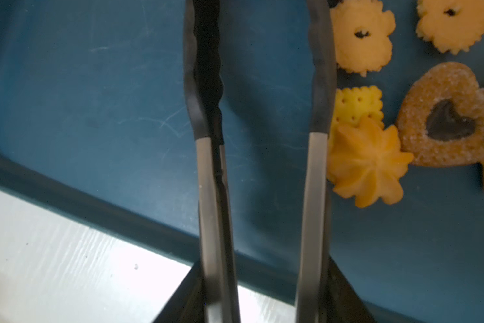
Would the hand remain short of the tray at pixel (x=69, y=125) following a 2.4 centimetres forward move along its axis? Answer: Yes.
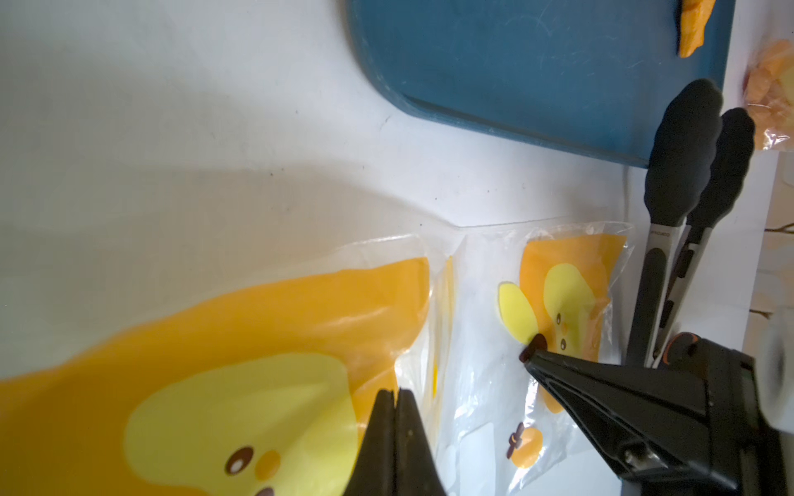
Would the hand remain short of the blue tray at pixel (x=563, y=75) following a 20 centimetres forward move along its axis? Answer: No.
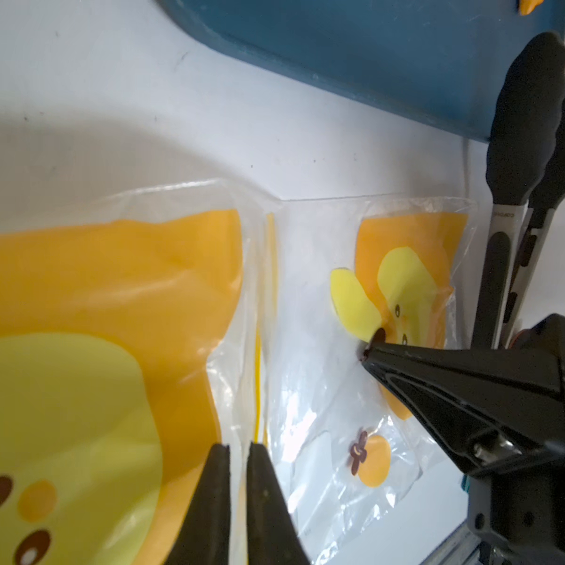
Would the hand remain short of the blue tray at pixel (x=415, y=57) following a 5 centimetres forward move along its axis? Answer: Yes.
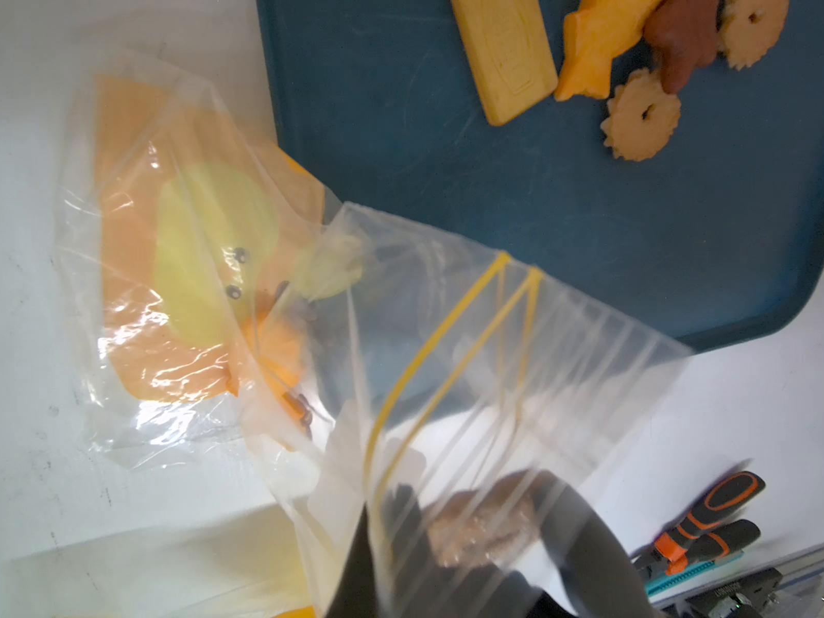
Would the hand remain short of the brown cookie at pixel (x=680, y=27) following a 30 centimetres forward move along its axis? Answer: No.
